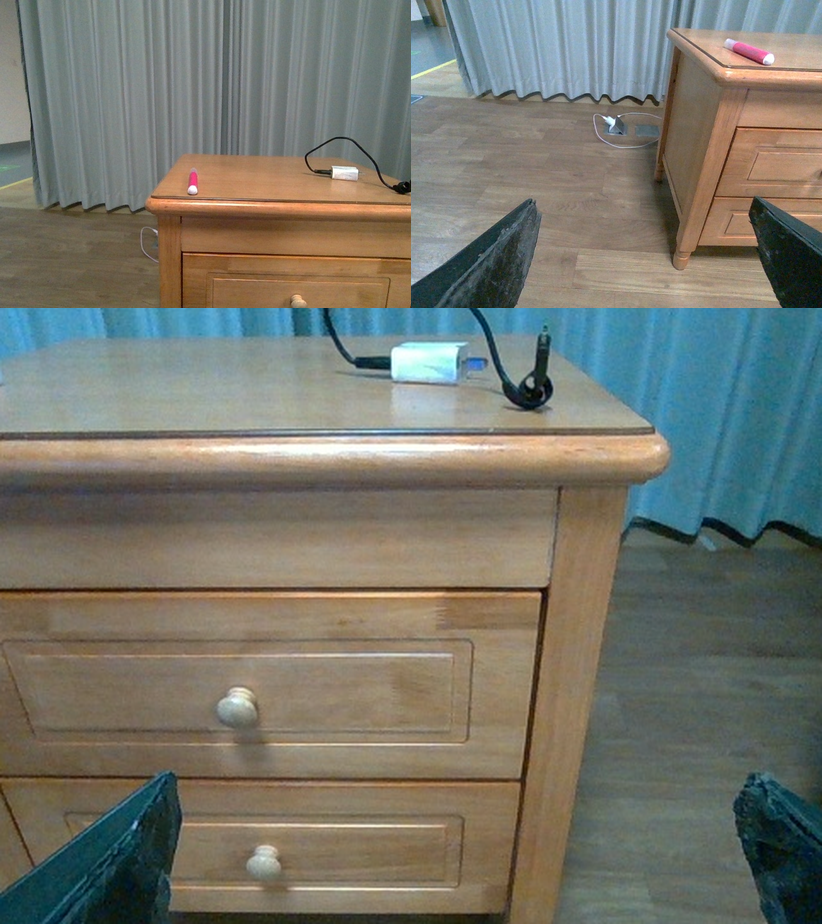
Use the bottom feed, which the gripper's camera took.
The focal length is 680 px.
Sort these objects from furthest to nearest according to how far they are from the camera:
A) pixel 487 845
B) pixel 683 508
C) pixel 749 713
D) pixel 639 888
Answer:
pixel 683 508
pixel 749 713
pixel 639 888
pixel 487 845

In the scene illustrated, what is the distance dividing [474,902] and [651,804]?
13.75 inches

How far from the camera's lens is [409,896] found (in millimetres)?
548

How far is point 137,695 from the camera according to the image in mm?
439

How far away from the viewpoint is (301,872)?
0.531 meters

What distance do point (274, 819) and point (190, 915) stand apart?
0.264 meters

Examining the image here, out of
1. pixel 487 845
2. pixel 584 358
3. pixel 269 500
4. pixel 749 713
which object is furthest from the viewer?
pixel 584 358

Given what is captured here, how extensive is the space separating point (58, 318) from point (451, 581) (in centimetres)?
113.4

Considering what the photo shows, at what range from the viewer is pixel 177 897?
54.7 centimetres

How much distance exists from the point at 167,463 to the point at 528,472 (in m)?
0.189

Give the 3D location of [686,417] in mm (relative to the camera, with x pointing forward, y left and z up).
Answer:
(1351, -540, 389)

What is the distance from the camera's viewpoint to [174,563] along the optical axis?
395 millimetres

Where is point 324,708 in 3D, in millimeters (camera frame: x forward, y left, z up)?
(446, 58, -62)

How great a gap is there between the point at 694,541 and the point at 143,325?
46.95 inches

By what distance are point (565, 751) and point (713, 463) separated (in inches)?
44.77

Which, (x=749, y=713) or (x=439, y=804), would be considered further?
(x=749, y=713)

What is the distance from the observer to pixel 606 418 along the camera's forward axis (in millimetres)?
378

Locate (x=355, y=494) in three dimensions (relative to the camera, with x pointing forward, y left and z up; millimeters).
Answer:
(373, 31, 66)

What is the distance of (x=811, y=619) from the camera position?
3.967 ft

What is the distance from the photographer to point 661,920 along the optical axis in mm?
675

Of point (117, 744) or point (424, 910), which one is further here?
point (424, 910)

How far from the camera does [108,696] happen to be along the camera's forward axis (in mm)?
439

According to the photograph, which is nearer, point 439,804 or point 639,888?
point 439,804
